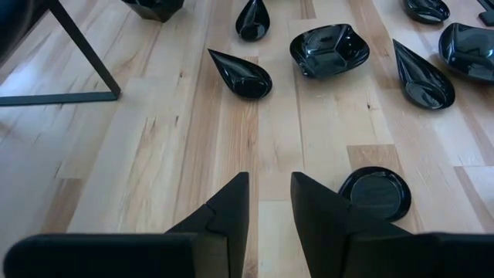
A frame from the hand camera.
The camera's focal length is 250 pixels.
- how much further does the gripper need to advance to be level with the round plate seen at (377, 192)
a: 33.4 cm b: 8.6 cm c: 16.9 cm
- b: 8.6 cm
- How far laterally do the gripper fingers have to travel to be aligned with the round plate seen at (377, 192)?
a: 9.8 cm to the left b: 9.8 cm to the right
- b: 9.8 cm to the right
- In the camera on the hand, the round plate seen at (377, 192) is how much up or down from the gripper center line?
a: 5.6 cm up b: 5.6 cm down
- b: 5.6 cm down
